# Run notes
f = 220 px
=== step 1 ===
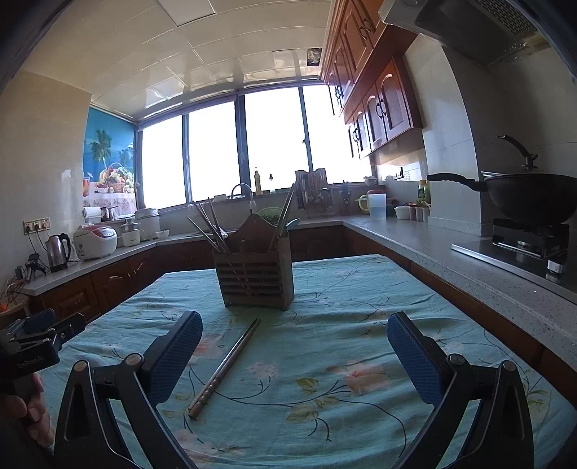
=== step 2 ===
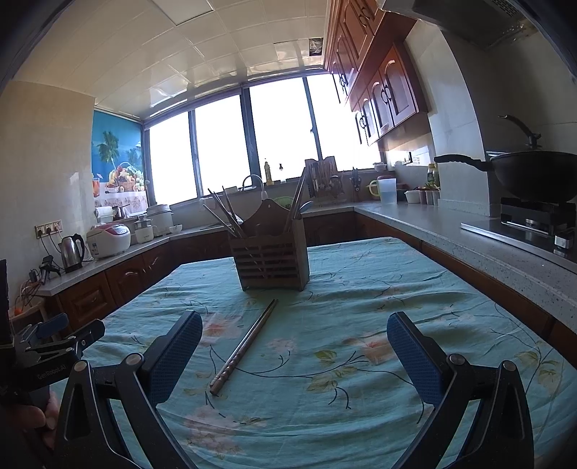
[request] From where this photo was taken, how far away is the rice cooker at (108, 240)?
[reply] 101.6 centimetres
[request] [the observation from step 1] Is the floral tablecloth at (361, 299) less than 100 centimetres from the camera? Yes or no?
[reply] Yes
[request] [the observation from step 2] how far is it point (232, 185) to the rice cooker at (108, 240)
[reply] 138.3 centimetres
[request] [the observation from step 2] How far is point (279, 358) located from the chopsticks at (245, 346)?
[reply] 5.3 centimetres
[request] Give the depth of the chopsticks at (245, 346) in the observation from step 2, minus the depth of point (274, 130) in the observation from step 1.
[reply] -175.1 centimetres
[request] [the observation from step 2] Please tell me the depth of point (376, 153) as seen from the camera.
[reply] 201.9 centimetres
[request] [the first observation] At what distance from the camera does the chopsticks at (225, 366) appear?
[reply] 24.7 centimetres
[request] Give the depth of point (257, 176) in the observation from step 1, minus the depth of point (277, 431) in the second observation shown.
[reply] 178.8 centimetres
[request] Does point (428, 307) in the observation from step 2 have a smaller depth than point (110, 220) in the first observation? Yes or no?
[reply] Yes
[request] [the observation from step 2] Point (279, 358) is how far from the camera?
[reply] 24.0 centimetres
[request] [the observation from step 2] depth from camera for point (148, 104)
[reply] 165.6 centimetres
